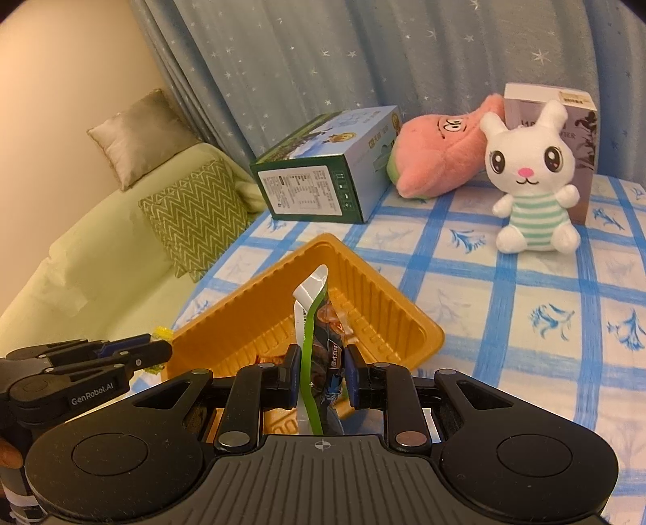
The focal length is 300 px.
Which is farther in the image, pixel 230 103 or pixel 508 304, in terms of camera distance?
pixel 230 103

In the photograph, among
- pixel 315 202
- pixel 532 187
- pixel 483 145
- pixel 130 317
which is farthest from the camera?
pixel 130 317

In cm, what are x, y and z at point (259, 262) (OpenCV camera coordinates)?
(-10.7, -2.8, 50.8)

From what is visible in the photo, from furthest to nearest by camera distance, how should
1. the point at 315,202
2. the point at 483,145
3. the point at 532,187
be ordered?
the point at 315,202
the point at 483,145
the point at 532,187

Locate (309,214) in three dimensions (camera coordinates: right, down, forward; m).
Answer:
(-0.023, -0.116, 0.533)

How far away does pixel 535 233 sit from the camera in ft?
0.98

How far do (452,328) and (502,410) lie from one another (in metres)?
0.26

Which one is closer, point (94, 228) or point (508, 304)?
point (508, 304)

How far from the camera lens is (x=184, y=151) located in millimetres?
1209

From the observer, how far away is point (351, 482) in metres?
0.04

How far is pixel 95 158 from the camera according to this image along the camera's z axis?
107.4cm

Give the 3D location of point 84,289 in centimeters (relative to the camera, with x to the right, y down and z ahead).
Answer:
(-101.1, 4.2, 98.8)

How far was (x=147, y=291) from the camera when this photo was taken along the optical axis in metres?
1.21

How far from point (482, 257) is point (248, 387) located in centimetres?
36.6

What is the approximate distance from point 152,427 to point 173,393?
0.02 meters

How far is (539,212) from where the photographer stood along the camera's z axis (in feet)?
0.94

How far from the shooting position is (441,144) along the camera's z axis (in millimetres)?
403

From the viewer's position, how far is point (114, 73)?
3.308ft

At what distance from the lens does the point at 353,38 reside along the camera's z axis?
56.4 centimetres

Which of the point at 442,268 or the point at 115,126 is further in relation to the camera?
the point at 115,126

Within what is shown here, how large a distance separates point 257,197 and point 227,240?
0.713 feet

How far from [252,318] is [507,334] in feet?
1.00

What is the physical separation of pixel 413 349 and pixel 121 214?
4.119ft
